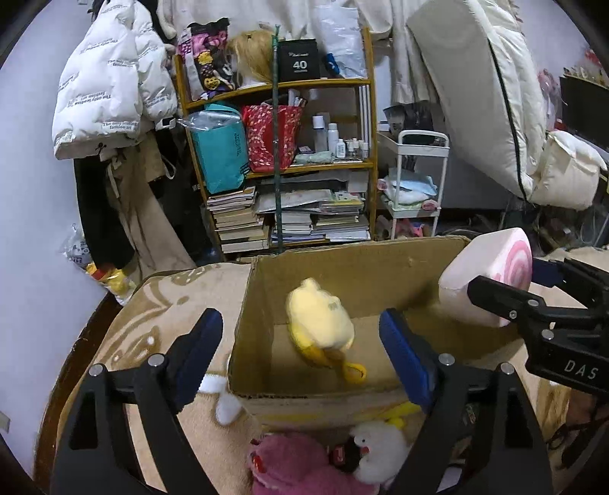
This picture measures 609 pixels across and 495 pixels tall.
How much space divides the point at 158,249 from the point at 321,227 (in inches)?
28.09

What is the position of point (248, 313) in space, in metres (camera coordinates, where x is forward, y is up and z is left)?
(0.179, -0.052, 0.042)

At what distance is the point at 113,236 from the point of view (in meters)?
0.683

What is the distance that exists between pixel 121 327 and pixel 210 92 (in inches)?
30.88

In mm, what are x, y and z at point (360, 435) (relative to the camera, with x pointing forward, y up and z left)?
(142, -153, -48)

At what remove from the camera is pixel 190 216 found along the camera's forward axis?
976 millimetres

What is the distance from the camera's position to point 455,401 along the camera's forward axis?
48 mm

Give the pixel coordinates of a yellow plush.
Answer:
[318,324]

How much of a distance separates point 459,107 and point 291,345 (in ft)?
3.076

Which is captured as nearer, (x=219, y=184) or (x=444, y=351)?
(x=444, y=351)

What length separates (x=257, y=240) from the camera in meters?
0.988

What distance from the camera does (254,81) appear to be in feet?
2.299

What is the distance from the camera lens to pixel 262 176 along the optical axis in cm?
84.1

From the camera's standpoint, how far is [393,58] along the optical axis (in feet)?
2.442

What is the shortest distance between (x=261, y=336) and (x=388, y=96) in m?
1.151

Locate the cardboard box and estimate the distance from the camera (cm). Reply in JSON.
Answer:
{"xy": [243, 316], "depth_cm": 16.5}

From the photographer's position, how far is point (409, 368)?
7.4 centimetres

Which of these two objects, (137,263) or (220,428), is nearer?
(220,428)

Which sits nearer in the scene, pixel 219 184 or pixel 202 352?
pixel 202 352
